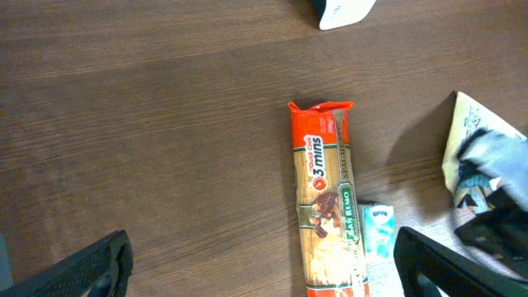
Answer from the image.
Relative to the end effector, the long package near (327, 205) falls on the right.
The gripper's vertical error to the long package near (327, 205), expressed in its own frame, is 14.9 cm down.
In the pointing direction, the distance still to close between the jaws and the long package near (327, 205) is 21.4 cm.
